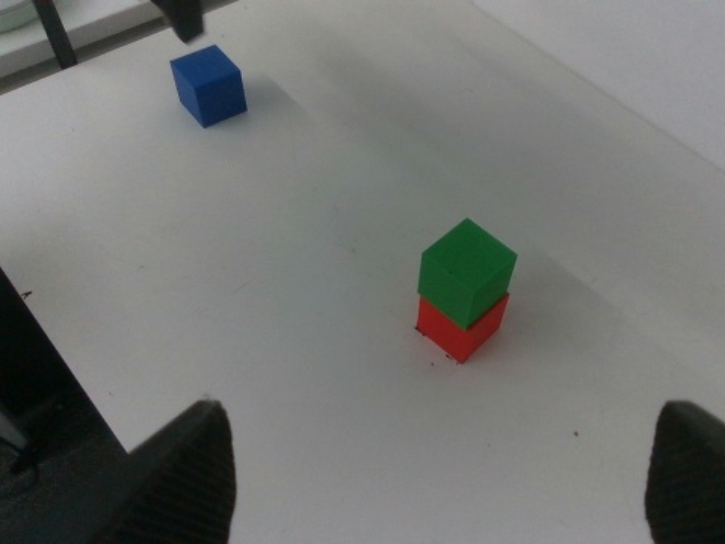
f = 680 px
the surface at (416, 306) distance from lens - 57.1 cm.
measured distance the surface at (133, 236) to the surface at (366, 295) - 21.1 cm.
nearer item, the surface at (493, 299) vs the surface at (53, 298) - The surface at (493, 299).
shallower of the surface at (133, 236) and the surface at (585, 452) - The surface at (585, 452).
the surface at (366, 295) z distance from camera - 57.7 cm.
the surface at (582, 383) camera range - 53.0 cm.
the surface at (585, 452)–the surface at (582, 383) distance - 5.7 cm.
